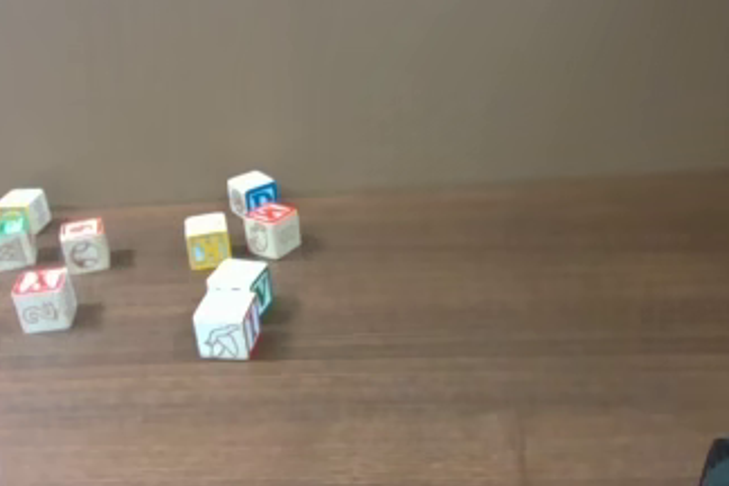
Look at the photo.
- Would the cream cubes mostly fit inside a crop of the image's right half?
- No.
- Taking the top-left corner as the origin, which would have the maximum y pixel coordinate, the red-faced cube at (275, 230) or the cream cubes?
- The cream cubes.
- With y measured upward from the image's bottom edge, which of the red-faced cube at (275, 230) or the cream cubes comes first when sorting by y descending?
- The red-faced cube.
- Coming at the cream cubes from the side opposite the gripper: is that from the left or right in the image?
- Left.
